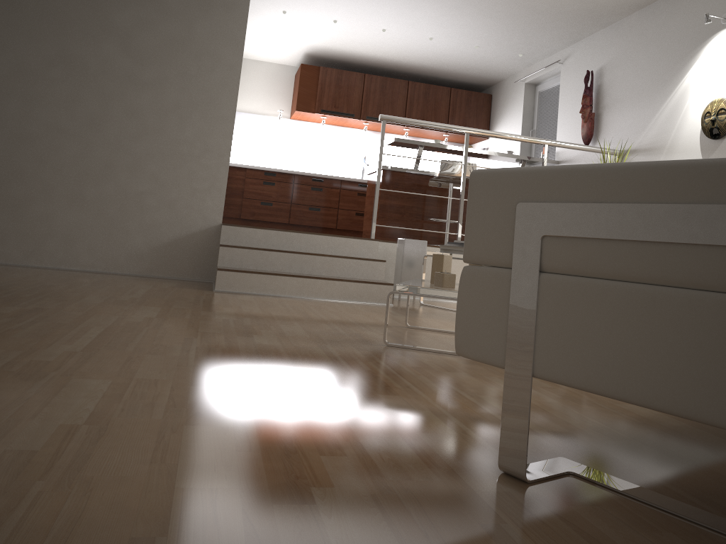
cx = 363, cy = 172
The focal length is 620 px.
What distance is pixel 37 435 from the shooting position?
110cm

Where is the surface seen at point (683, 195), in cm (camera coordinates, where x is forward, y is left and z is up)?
(96, -50, -3)

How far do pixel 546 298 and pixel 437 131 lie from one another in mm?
7434

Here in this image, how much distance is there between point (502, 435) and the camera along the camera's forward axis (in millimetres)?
1148

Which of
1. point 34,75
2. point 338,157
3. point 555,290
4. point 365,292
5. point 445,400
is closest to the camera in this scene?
point 555,290

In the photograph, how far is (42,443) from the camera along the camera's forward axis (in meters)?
1.07

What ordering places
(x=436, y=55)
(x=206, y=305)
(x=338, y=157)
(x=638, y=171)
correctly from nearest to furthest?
(x=638, y=171) → (x=206, y=305) → (x=436, y=55) → (x=338, y=157)

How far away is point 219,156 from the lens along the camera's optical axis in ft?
15.9

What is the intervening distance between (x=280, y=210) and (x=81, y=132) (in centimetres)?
350

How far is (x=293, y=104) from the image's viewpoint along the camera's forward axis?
335 inches

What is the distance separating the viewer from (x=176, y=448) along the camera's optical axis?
1.10m

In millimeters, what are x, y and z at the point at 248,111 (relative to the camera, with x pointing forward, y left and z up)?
(8549, 1577, 843)

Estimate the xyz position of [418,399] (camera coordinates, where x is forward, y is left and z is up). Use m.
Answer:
(1.65, -0.15, -0.60)

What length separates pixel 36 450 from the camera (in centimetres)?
103

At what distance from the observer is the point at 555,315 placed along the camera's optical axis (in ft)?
3.62

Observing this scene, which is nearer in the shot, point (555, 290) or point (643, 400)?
point (643, 400)

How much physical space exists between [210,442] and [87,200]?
12.7 feet

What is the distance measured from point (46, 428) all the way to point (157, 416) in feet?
0.70

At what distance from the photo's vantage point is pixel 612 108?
5.95 metres

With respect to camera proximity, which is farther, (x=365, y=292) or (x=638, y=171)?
(x=365, y=292)

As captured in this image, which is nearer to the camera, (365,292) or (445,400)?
(445,400)

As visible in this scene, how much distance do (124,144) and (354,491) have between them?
418 cm

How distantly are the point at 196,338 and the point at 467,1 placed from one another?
15.2 feet
